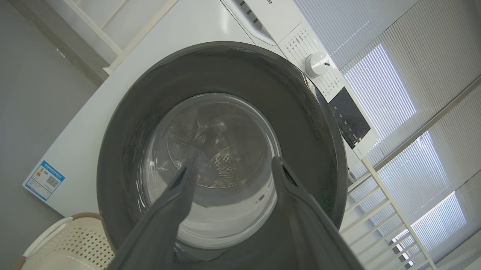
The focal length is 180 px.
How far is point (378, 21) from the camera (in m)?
1.149
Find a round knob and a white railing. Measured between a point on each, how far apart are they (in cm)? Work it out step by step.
Round knob: at (318, 64), depth ≈ 39.7 cm
White railing: at (383, 254), depth ≈ 146.5 cm
Offset in the image plane ≈ 155.0 cm
Depth offset = 146.5 - 39.7 = 106.8 cm
Straight-line distance = √(offset in the image plane² + depth offset²) = √(155.0² + 106.8²) = 188.2 cm
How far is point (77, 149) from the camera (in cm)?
41.7
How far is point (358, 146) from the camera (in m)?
0.472
